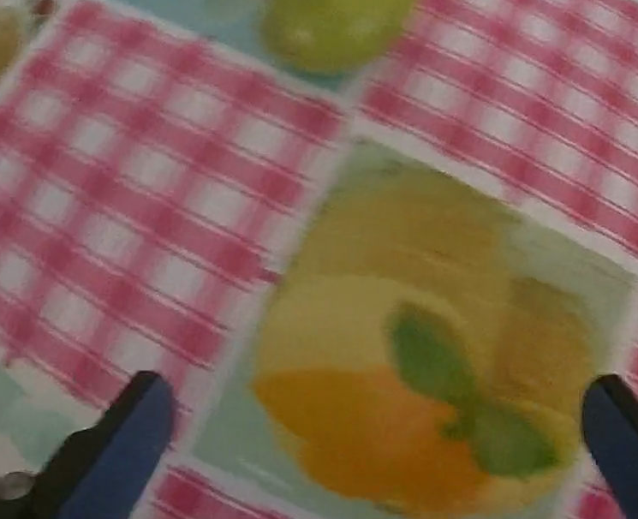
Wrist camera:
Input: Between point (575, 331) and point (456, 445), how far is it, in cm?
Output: About 5.2 centimeters.
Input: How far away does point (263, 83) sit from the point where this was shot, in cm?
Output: About 16.6 centimeters.
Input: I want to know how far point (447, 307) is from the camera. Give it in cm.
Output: About 15.1 centimeters.
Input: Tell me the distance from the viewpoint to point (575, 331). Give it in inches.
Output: About 5.9 inches.
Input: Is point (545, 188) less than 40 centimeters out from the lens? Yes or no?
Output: Yes.
